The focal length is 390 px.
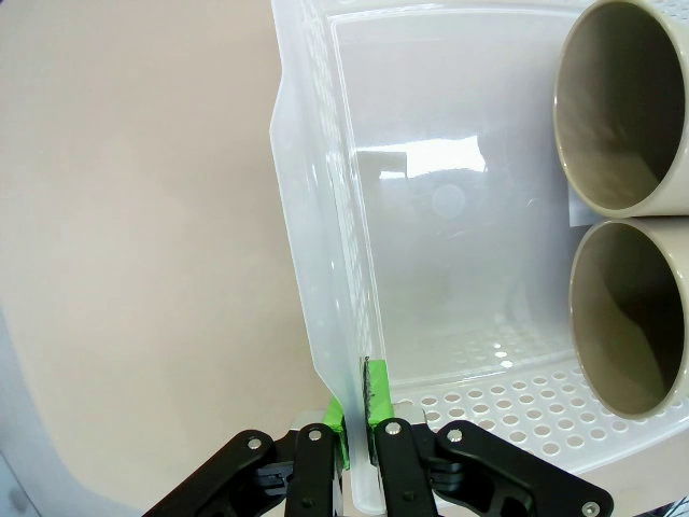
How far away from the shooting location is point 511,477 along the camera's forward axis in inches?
3.01

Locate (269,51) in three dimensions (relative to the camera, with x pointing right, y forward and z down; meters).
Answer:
(-0.043, 0.201, -0.123)

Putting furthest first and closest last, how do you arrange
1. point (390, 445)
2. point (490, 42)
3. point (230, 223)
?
point (230, 223) → point (490, 42) → point (390, 445)

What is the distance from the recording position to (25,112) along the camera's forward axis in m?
0.244

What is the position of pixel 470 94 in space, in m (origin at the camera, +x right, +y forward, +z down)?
(0.068, 0.188, -0.091)

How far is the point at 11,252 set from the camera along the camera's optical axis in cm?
28.0

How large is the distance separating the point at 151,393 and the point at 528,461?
0.283 m

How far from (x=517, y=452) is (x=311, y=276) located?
0.233ft

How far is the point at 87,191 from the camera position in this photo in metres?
0.246

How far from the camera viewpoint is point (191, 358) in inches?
10.09

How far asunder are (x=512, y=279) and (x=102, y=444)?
390 millimetres

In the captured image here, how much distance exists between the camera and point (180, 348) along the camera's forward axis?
257mm

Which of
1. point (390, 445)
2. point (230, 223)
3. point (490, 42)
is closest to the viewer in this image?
point (390, 445)

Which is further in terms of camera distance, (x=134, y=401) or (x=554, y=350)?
(x=134, y=401)

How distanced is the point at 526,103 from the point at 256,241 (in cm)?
17.4

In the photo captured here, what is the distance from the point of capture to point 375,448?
0.098 metres

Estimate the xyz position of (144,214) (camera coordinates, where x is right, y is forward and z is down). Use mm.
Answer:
(-135, 240, -33)

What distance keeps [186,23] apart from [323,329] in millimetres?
223

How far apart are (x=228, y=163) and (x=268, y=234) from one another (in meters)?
0.049

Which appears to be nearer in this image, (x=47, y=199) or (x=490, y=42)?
(x=490, y=42)

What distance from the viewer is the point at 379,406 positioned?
0.113 m

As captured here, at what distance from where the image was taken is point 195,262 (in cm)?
23.9

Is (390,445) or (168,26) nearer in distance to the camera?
(390,445)
